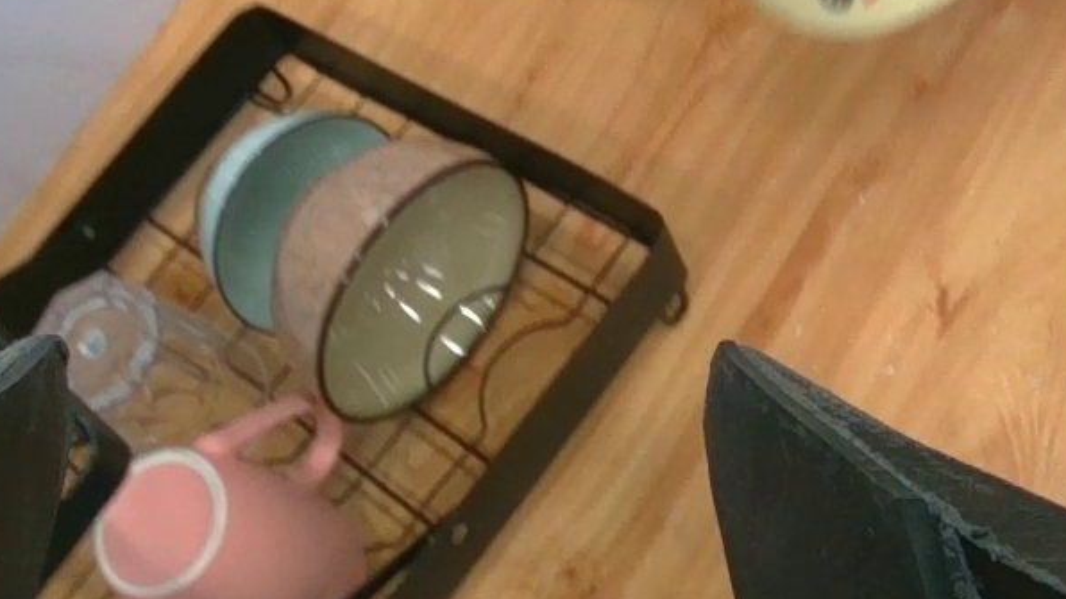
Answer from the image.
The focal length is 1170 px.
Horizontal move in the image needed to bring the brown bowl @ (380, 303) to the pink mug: left.
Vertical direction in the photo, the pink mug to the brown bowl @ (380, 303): up.
